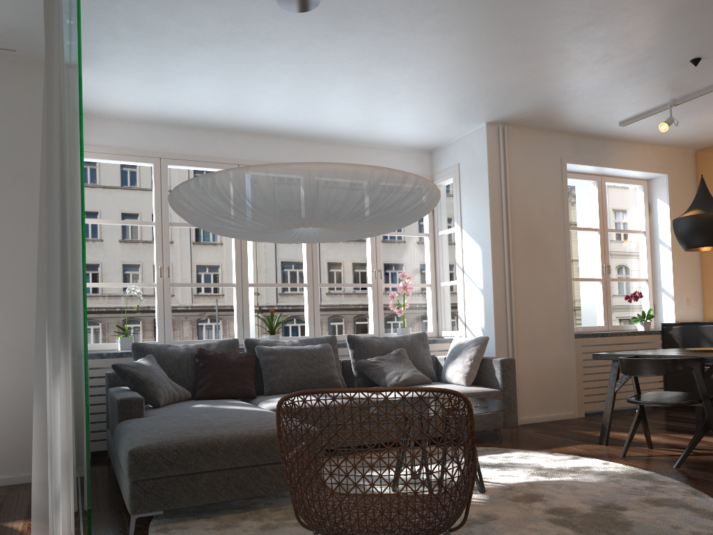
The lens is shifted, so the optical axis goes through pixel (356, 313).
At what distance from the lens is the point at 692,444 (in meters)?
3.81

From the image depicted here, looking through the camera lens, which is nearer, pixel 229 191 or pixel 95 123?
pixel 229 191

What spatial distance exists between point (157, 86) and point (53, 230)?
8.23ft

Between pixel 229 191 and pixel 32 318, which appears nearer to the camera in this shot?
pixel 229 191

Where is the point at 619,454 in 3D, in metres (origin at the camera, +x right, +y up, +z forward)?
(1.80, -0.96, 4.22)

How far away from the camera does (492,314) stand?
5.63m

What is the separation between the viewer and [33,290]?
13.3 feet

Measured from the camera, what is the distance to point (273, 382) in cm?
477

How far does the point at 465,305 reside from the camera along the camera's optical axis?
601 cm

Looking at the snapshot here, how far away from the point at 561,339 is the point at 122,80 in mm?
4405

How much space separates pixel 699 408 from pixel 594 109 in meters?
2.69

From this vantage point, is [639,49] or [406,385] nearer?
[639,49]

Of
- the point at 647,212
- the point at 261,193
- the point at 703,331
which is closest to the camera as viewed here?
the point at 261,193

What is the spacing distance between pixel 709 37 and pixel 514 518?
3483 mm

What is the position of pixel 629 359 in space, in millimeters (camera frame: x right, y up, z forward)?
(1772, -294, 4002)

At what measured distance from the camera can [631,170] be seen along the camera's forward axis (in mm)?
6418

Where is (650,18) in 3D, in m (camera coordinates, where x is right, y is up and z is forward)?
(1.83, 1.84, 3.84)

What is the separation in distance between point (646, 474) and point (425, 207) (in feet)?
6.67

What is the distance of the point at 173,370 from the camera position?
4.62 metres

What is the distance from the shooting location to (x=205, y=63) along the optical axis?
4253 millimetres

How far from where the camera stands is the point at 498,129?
572cm

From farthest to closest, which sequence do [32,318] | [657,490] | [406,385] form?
[406,385]
[32,318]
[657,490]

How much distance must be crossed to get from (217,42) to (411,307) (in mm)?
51413
